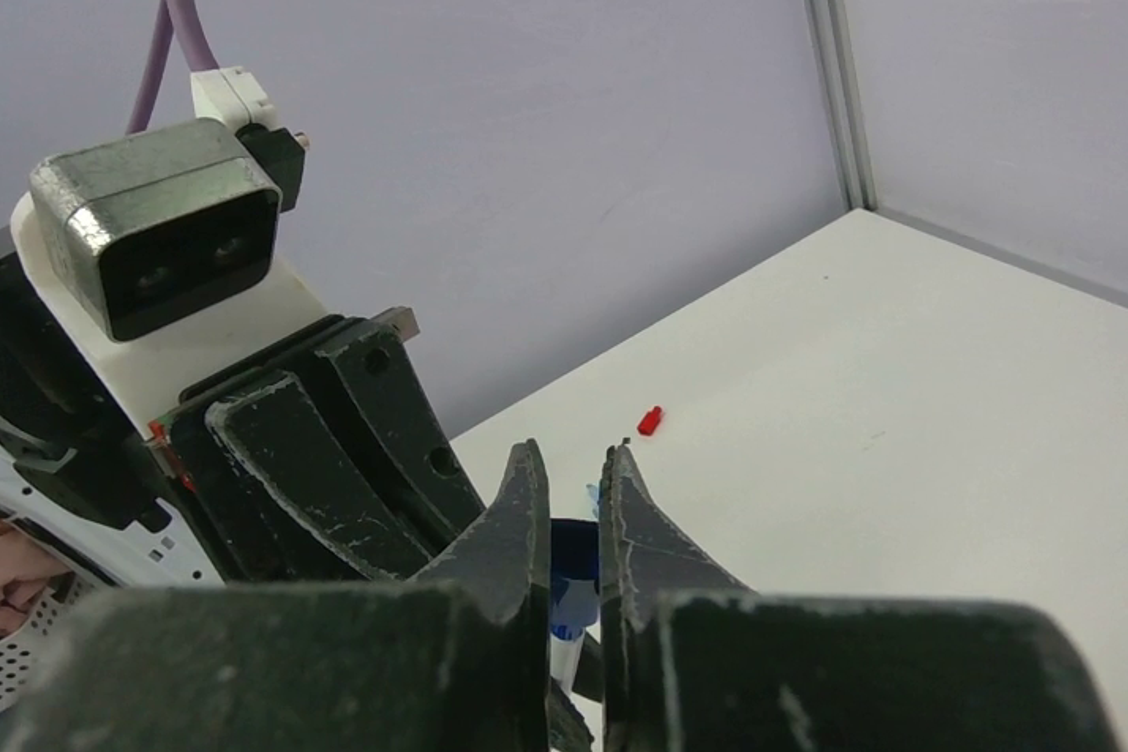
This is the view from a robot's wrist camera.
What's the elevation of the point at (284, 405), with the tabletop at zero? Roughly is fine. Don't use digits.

Thirty-eight centimetres.

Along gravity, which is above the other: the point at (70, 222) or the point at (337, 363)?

The point at (70, 222).

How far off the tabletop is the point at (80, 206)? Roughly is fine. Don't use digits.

Forty-four centimetres.

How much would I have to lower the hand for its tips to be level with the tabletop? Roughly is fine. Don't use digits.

Thirty-five centimetres.

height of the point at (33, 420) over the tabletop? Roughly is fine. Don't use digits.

Thirty-eight centimetres.

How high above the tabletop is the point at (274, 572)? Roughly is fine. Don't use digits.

Thirty-four centimetres.

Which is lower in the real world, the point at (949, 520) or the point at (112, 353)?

The point at (949, 520).

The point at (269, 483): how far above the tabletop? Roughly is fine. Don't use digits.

Thirty-seven centimetres.

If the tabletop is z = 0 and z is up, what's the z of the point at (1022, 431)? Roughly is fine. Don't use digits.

Zero centimetres.

